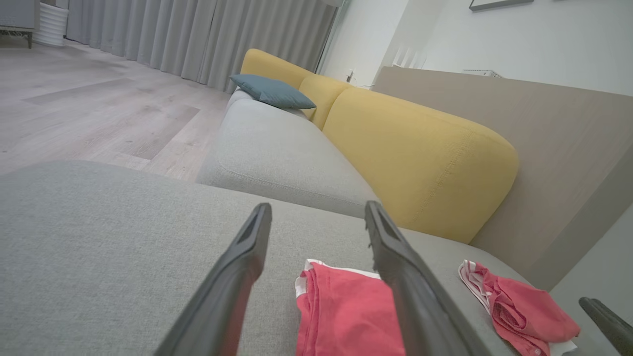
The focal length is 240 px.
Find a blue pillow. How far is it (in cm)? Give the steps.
Pixel: (269, 90)
Endpoints: (230, 77), (315, 107)
Apparent span = sqrt((315 - 230)^2 + (107 - 77)^2) = 90 px
True span ≈ 65.3 cm
Distance from the camera = focal length * true span / apparent span = 240 * 65.3 / 90 = 174.1 cm
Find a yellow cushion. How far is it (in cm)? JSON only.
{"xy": [436, 163], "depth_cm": 70.6}
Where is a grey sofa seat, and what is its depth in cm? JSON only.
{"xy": [273, 158], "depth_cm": 69.2}
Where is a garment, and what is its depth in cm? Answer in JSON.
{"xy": [532, 323], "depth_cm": 34.3}
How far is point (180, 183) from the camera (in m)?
0.407
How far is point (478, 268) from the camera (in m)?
0.418
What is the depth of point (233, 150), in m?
0.677
